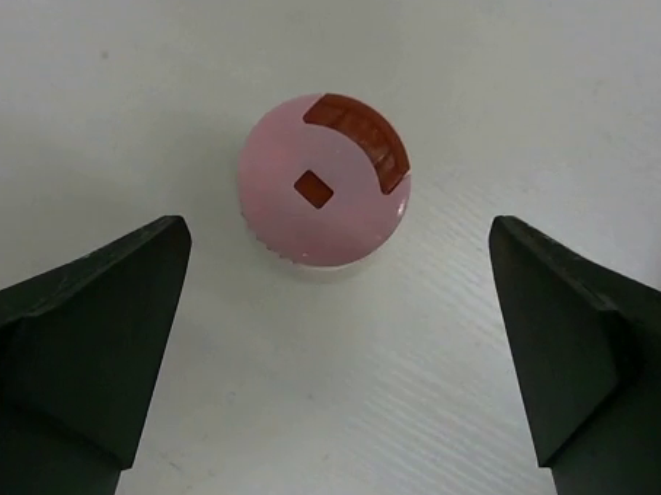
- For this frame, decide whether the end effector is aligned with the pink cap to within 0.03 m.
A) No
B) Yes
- B) Yes
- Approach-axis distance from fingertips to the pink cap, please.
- 0.013 m
